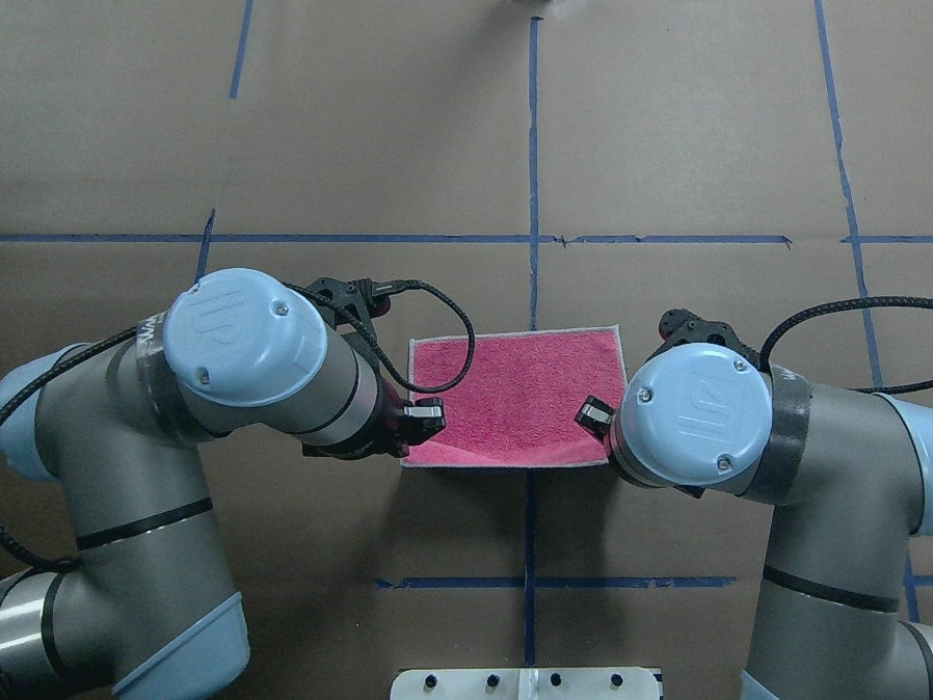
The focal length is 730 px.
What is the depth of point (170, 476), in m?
0.426
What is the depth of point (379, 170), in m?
0.933
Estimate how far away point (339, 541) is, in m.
0.766
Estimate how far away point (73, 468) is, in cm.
41.0
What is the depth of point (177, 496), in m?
0.425
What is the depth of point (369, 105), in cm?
97.2
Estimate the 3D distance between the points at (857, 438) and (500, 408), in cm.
47.5
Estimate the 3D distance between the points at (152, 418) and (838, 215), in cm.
79.2
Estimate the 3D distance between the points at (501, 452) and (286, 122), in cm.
52.2
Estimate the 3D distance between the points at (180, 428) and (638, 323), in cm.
54.3
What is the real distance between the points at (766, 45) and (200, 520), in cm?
91.4
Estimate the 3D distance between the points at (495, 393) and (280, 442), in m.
0.243
